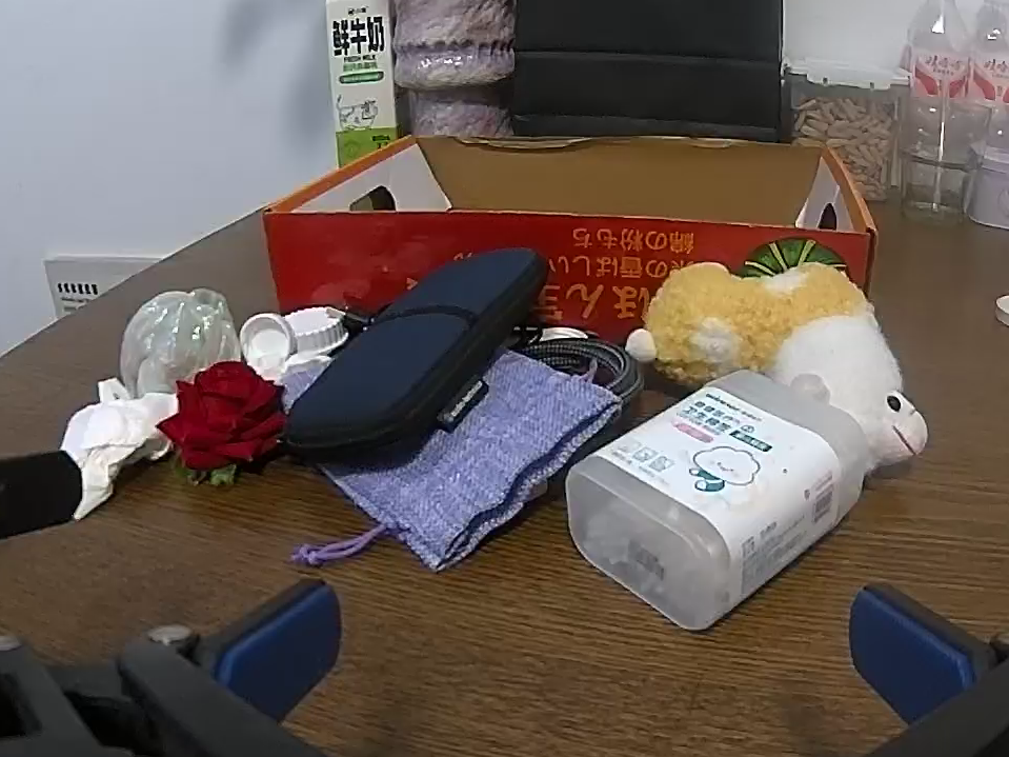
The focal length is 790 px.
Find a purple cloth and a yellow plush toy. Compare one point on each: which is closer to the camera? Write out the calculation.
Purple cloth: pixel (441, 499), depth: about 26.4 cm
Yellow plush toy: pixel (804, 329), depth: about 31.2 cm
Compare the depths: 26.4 < 31.2
Answer: purple cloth
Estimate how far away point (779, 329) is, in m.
0.322
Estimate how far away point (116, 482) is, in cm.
29.9
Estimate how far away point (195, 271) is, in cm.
54.8
